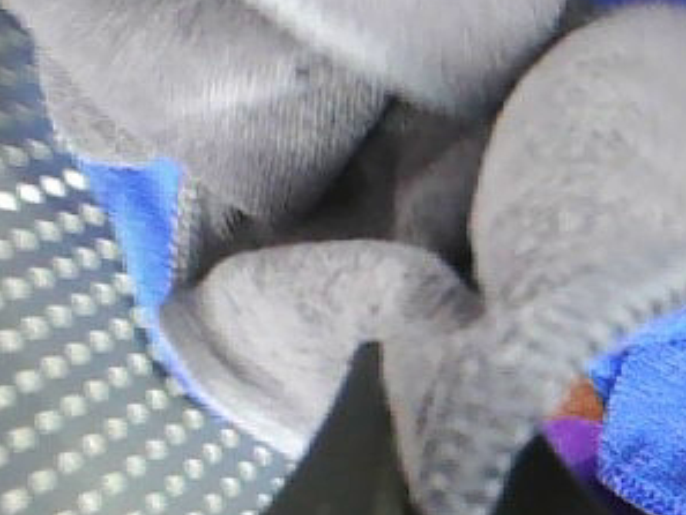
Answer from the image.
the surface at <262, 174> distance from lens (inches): 9.9
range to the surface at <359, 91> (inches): 9.2
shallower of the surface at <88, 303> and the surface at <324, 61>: surface at <324, 61>
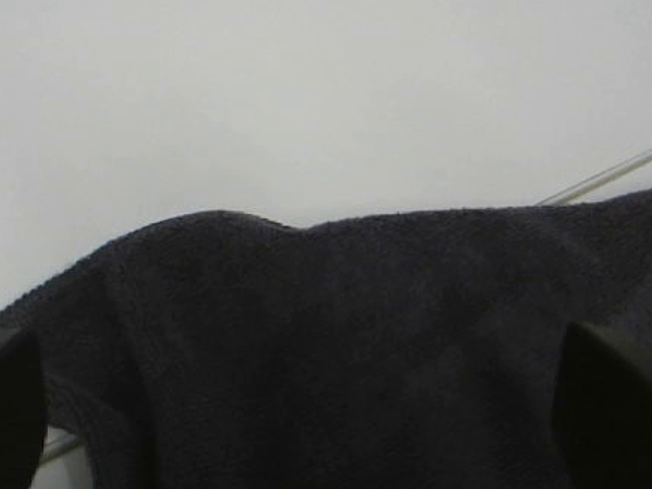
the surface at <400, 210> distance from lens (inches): 8.6
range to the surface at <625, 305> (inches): 8.0
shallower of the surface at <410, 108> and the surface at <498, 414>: surface at <498, 414>
